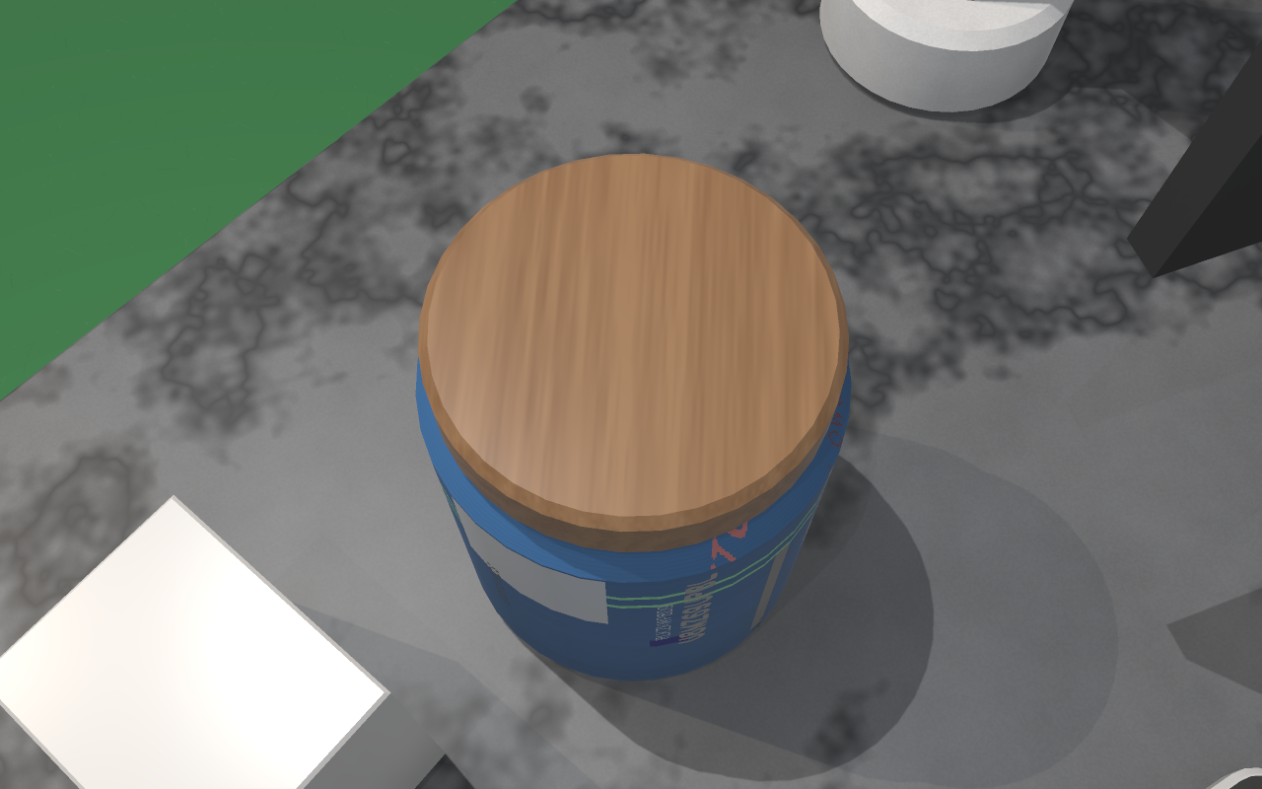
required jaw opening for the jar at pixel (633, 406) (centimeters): 8.2
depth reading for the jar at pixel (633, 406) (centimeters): 20.5
